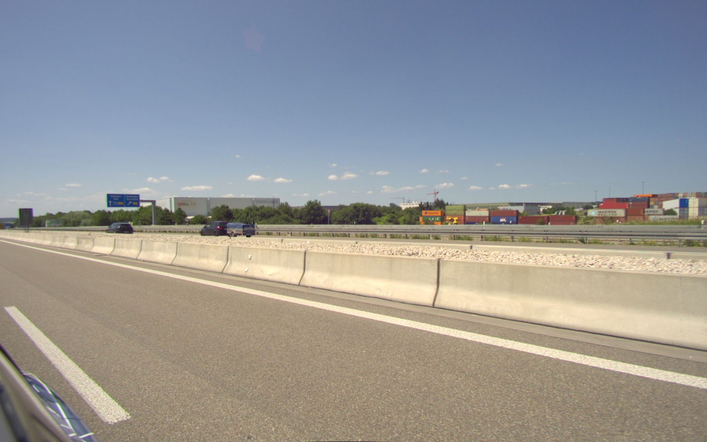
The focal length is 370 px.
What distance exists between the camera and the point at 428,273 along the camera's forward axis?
644 centimetres

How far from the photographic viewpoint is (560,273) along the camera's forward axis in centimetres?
513

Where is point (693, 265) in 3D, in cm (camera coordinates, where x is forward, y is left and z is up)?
(502, -471, -61)

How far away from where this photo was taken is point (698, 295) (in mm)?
4226

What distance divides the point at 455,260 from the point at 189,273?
25.9 ft

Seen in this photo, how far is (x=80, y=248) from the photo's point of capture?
70.8 feet

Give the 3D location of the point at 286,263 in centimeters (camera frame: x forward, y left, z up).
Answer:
(913, 153, -106)

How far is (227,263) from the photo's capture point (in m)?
10.9

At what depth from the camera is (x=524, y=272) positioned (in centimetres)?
547

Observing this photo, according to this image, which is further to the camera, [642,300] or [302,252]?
[302,252]

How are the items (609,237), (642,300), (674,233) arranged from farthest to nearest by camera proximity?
(609,237)
(674,233)
(642,300)

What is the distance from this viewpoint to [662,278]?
4450 millimetres

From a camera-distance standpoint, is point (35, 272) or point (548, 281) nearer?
point (548, 281)

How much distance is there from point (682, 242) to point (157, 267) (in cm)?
2477

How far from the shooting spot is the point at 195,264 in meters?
12.1

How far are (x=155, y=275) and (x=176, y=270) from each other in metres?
1.15

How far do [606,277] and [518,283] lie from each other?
111cm

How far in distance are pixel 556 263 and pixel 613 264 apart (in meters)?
0.93

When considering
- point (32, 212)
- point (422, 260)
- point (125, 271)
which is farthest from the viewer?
point (32, 212)

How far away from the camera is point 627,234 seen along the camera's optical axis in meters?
19.4

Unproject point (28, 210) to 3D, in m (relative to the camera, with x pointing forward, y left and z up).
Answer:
(43.55, 37.88, 1.03)

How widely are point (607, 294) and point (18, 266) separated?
17.9m

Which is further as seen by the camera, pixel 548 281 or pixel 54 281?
pixel 54 281
